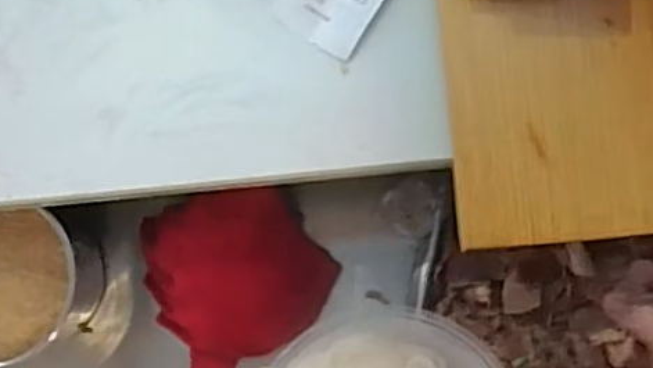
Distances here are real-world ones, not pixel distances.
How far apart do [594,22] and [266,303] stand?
27.2 cm

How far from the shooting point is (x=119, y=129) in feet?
1.556

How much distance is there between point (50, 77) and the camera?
1.570 feet

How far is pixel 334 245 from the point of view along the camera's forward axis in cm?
57.8

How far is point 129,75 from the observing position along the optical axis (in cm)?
47.7

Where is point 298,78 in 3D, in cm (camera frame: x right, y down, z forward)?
(-1.6, -6.0, 46.9)

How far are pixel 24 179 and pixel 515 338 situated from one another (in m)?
0.332

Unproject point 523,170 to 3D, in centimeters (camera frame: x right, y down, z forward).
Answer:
(10.3, -0.7, 42.0)

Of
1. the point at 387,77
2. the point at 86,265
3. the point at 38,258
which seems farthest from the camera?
the point at 86,265

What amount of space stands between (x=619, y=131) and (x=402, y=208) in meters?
0.182

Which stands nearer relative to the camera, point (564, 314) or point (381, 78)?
point (381, 78)

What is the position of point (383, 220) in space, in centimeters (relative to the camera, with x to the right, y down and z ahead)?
(4.0, 2.6, 56.2)

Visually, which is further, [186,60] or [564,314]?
[564,314]

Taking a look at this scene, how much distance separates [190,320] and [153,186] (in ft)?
0.364

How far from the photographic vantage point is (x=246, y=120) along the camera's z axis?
473 millimetres

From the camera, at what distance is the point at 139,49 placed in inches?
18.81

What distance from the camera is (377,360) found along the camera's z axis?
43.1 cm

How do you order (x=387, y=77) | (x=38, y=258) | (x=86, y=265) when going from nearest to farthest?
1. (x=387, y=77)
2. (x=38, y=258)
3. (x=86, y=265)

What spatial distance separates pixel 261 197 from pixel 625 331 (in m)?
0.239

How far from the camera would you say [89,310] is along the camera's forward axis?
0.575m

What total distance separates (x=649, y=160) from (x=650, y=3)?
0.267 ft

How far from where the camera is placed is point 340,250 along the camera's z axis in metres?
0.576

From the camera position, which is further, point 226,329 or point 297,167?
point 226,329
